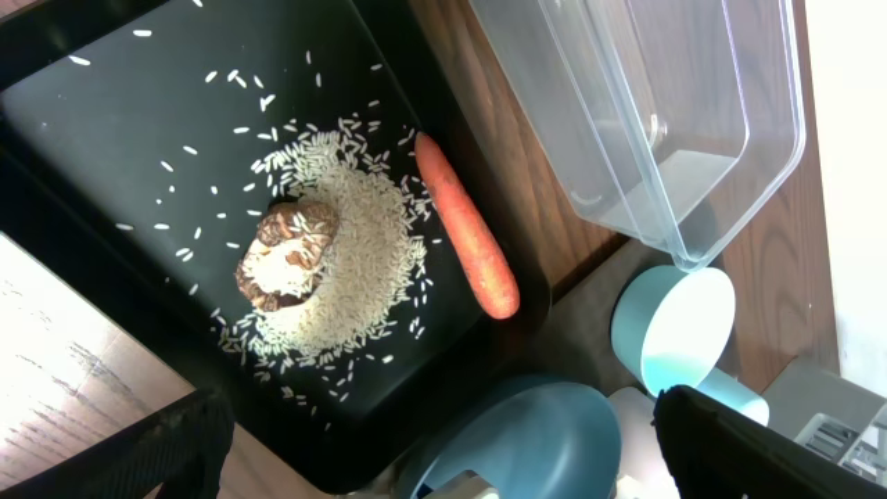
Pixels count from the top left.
(1) Let's figure out how wide the carrot is. Tell me briefly.
Solution: A grasp on the carrot requires a jaw opening of about 2.3 centimeters.
(2) Quick question, how long is the carrot? Tell me briefly.
Solution: Judging from the image, the carrot is about 13.2 centimeters long.
(3) Tell me how far it is between the carrot at (481, 258) and the black tray at (103, 118). Tell me briefly.
Solution: From the carrot at (481, 258) to the black tray at (103, 118) it is 20.6 centimeters.
